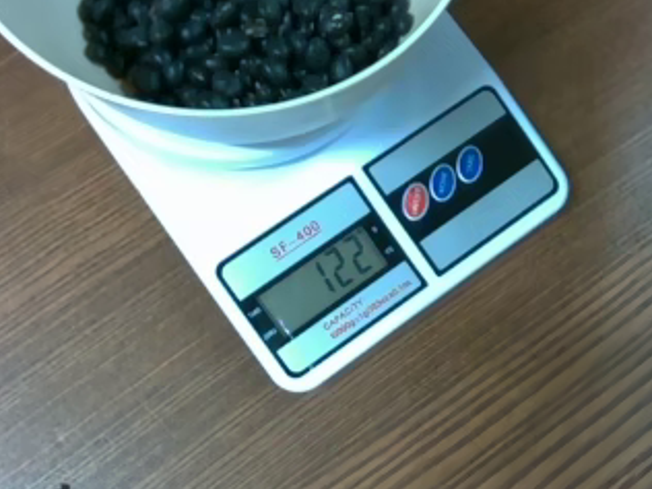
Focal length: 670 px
(1) Of the point at column 170, row 116 and the point at column 137, row 298, is the latter farther from the camera?
A) Yes B) No
Solution: A)
(2) Judging by depth only, is the point at column 304, row 3 nearer to the viewer than the point at column 582, row 232?
A) Yes B) No
Solution: A)
(3) What's the distance from my viewpoint to the point at column 366, row 287?
A) 273 mm B) 573 mm
Solution: A)
(4) The point at column 457, row 302 and the point at column 170, row 116: distance?
A) 304 mm B) 146 mm C) 211 mm
Solution: B)
